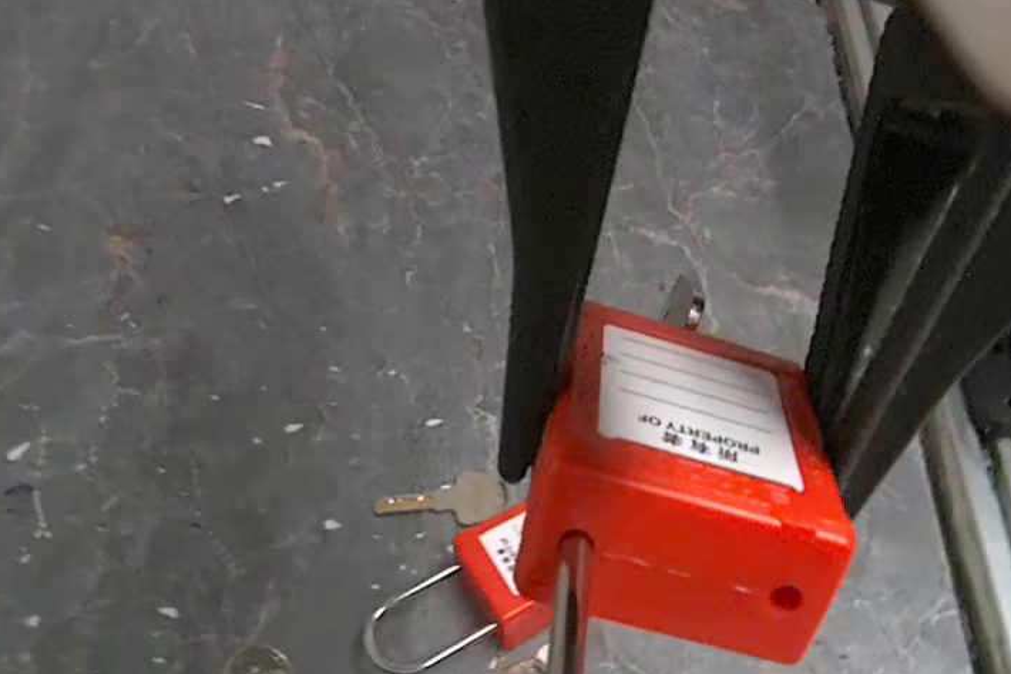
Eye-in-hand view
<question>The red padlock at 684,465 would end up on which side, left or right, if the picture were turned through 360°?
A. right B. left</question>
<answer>A.</answer>
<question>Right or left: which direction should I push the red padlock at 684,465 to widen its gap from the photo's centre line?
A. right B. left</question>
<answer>A.</answer>
